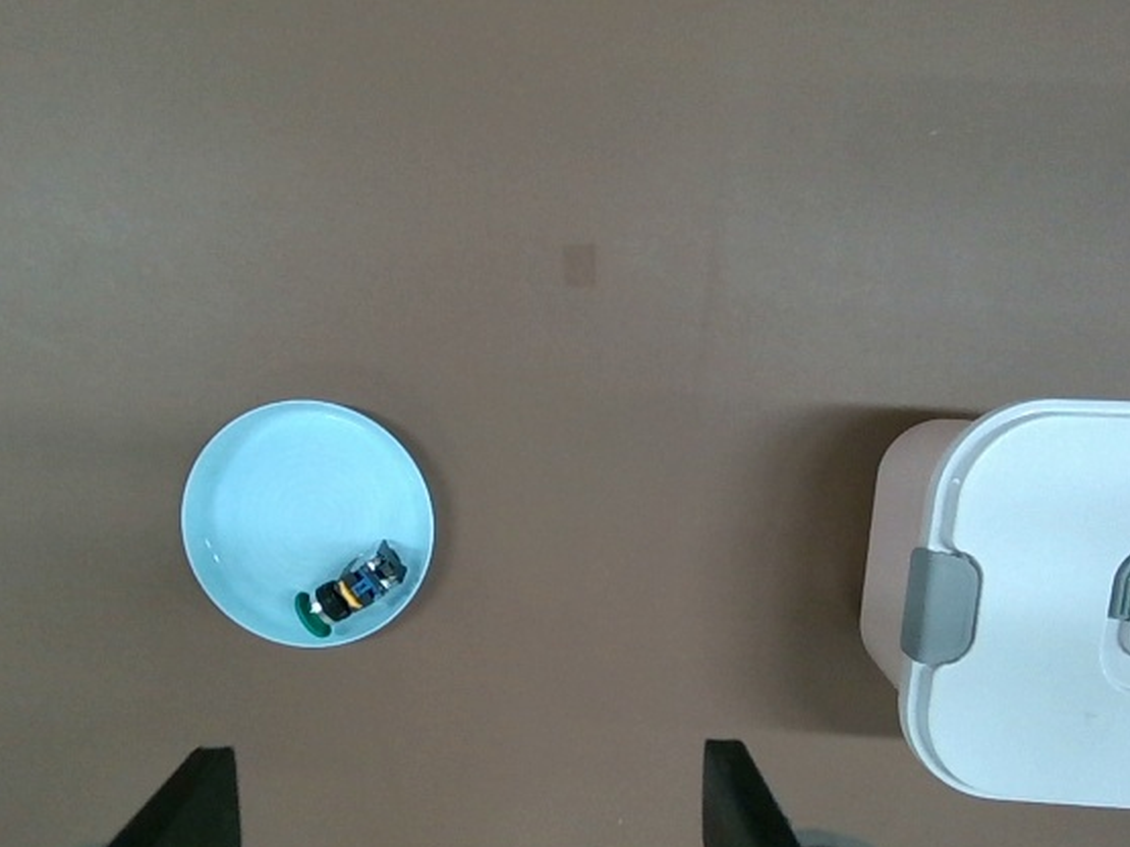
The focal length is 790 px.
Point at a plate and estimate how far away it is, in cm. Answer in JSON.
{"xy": [300, 487], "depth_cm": 58.5}
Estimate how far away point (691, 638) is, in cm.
60.2
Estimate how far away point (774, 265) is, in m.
0.561
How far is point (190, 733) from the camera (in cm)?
61.7
